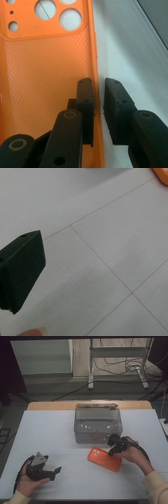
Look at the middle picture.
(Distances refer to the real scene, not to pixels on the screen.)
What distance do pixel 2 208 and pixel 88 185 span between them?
106 mm

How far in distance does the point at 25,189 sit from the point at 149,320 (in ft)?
0.644

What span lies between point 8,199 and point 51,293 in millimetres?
126

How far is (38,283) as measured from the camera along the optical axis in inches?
5.18

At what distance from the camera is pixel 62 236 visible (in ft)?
0.514

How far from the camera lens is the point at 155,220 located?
0.167 m

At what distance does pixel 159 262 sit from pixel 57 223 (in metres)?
0.112

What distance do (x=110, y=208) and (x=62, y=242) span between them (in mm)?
71

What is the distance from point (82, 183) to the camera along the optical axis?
0.652 feet

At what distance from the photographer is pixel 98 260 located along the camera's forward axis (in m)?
0.143

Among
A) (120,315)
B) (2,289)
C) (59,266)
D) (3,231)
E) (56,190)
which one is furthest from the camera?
(56,190)

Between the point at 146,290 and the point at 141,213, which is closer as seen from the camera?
the point at 146,290

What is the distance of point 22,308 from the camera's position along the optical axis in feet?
0.399

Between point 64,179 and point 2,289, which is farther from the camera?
point 64,179

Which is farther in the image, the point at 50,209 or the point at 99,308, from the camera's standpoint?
the point at 50,209

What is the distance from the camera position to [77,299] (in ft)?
0.408

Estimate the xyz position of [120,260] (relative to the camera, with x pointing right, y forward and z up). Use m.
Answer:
(0.035, 0.142, -0.008)

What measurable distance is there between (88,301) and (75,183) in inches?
5.97

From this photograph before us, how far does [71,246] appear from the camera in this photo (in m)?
0.150

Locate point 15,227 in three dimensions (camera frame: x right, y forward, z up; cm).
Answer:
(-7.0, 16.2, 2.5)

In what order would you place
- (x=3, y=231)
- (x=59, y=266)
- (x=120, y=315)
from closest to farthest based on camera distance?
(x=120, y=315)
(x=59, y=266)
(x=3, y=231)

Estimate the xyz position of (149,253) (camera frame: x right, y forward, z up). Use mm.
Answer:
(65, 146, -2)

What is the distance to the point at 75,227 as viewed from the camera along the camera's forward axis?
162mm
